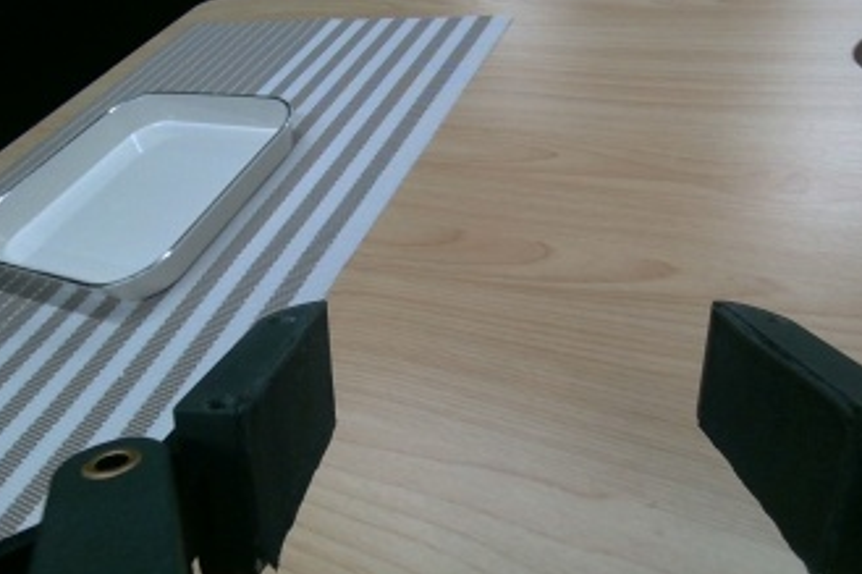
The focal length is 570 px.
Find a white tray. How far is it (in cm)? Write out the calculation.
Position in the image: (111, 218)
Edge pixels: (43, 274), (265, 97)
Apparent size = √((265 - 43)² + (274 - 97)²) = 284 px
Physical size ≈ 15.5 cm
Depth = focal length · physical size / apparent size = 570 · 15.5 / 284 = 31.1 cm
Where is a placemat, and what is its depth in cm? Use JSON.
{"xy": [56, 365], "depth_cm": 25.3}
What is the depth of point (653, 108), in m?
0.286
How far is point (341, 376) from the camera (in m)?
0.219
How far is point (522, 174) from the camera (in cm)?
27.3
